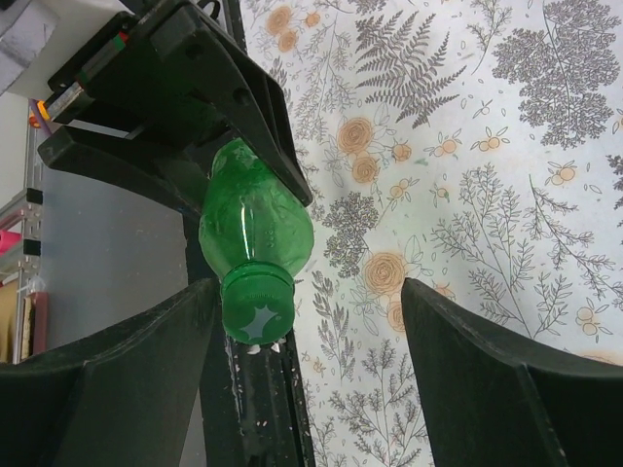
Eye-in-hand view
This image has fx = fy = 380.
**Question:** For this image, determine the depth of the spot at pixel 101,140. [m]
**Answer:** 0.185

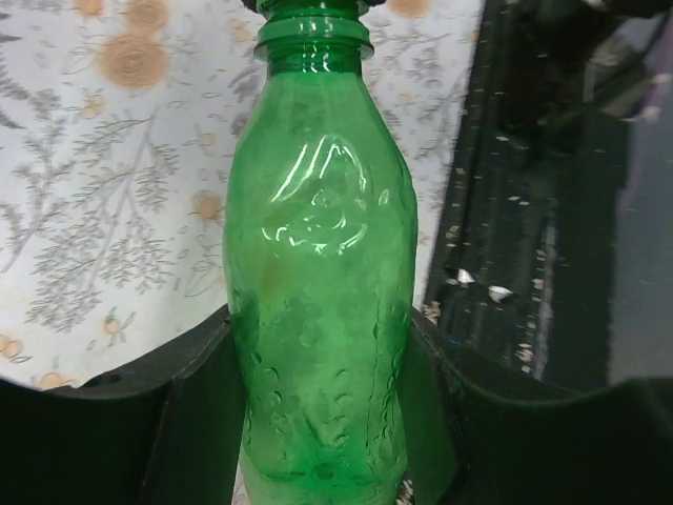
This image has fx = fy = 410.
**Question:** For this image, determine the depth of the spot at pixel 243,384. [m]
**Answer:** 0.126

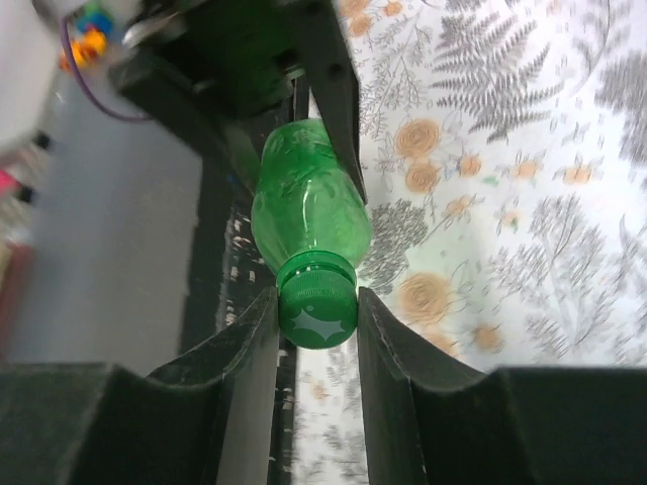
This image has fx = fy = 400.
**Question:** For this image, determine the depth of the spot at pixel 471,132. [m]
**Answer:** 0.335

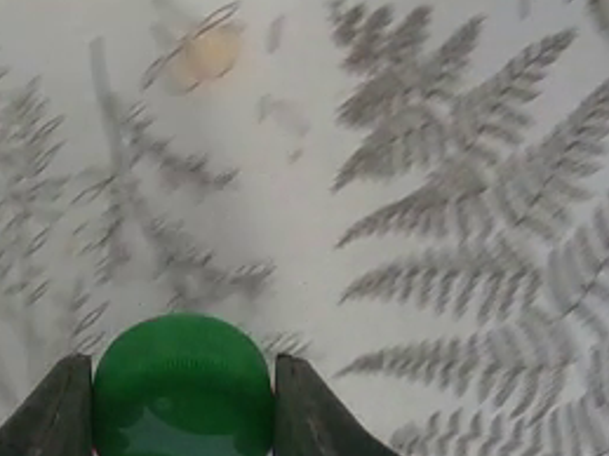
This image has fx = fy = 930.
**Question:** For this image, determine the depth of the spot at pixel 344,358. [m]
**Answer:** 0.215

